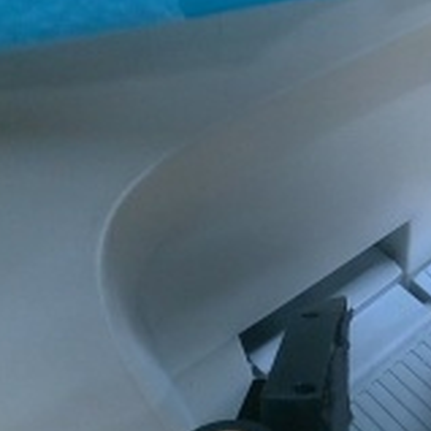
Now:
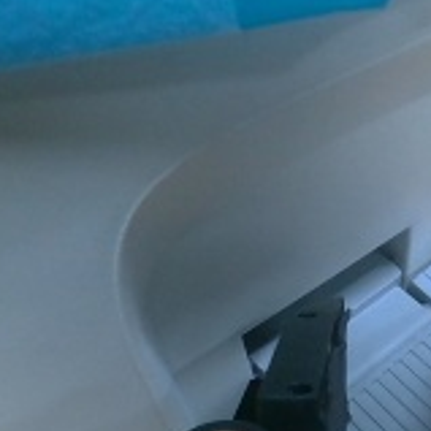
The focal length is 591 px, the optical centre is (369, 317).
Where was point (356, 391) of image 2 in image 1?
[357, 391]
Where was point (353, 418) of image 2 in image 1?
[354, 419]
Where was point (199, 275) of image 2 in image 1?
[189, 275]
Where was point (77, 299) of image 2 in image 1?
[61, 303]
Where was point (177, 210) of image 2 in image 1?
[161, 210]
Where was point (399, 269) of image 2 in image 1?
[400, 267]
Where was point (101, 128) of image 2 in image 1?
[75, 129]
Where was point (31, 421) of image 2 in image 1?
[24, 425]
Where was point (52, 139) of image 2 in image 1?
[25, 142]
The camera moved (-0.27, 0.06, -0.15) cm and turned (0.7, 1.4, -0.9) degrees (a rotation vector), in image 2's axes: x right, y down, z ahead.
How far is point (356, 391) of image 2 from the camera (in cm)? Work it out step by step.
Match in image 1: (357, 391)
Lens distortion: small
With the camera's turn undone = (357, 391) rotated by (-0.7, -1.4, 0.9) degrees = (341, 398)
Disparity in x = 341 - 356 = -15 px
Pixels from centre = 341 - 369 = -28 px
Depth = (focal length * move right - pixels from centre * move ahead) / disparity = (591 * (-0.27) - (-28) * (-0.15)) / (-15) = (-159.57 - 4.2) / (-15) = -163.77 / (-15) = 10.9 cm
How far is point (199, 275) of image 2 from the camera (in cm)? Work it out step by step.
Match in image 1: (189, 275)
Lens distortion: small
With the camera's turn undone = (189, 275) rotated by (-0.7, -1.4, 0.9) degrees = (174, 279)
Disparity in x = 174 - 199 = -25 px
Pixels from centre = 174 - 369 = -195 px
Depth = (focal length * move right - pixels from centre * move ahead) / disparity = (591 * (-0.27) - (-195) * (-0.15)) / (-25) = (-159.57 - 29.25) / (-25) = -188.82 / (-25) = 7.6 cm
